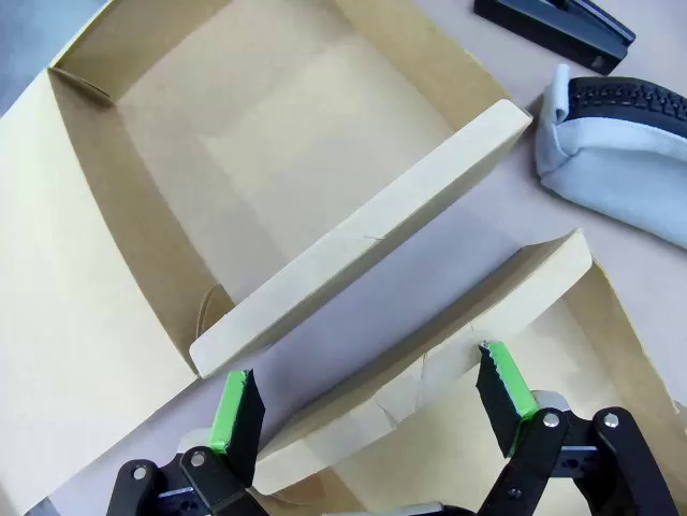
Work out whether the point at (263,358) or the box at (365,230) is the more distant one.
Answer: My answer is the point at (263,358).
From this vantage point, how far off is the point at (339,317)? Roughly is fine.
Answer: Estimated at 24 cm.
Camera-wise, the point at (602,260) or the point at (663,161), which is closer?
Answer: Going with the point at (663,161).
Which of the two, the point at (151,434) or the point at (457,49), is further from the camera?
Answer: The point at (151,434) lies farther out.
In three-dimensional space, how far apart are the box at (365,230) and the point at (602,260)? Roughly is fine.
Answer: approx 18 cm
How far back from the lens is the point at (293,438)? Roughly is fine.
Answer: It's roughly 17 cm from the lens.
